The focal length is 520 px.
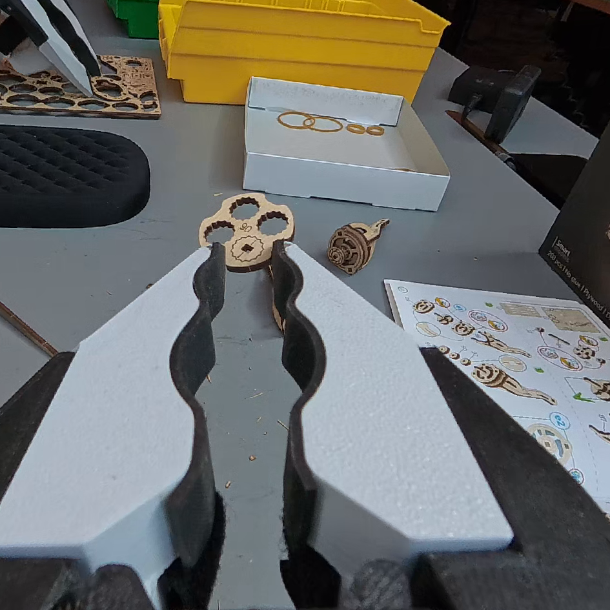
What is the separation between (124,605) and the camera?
5.6cm

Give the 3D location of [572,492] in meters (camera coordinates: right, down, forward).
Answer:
(0.035, 0.025, 0.074)

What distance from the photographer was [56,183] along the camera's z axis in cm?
35.2

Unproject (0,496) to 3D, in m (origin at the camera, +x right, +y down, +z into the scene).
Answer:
(-0.041, 0.025, 0.066)

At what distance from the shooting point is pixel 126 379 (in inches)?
3.39

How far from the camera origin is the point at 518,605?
0.061m

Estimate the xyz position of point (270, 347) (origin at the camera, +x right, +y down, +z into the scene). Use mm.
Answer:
(-21, 24, 299)

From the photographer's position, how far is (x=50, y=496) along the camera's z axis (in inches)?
2.63

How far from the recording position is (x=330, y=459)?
7.6 cm

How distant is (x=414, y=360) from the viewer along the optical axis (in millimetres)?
95

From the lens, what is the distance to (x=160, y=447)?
7.5 centimetres

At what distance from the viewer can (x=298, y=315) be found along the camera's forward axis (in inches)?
4.11
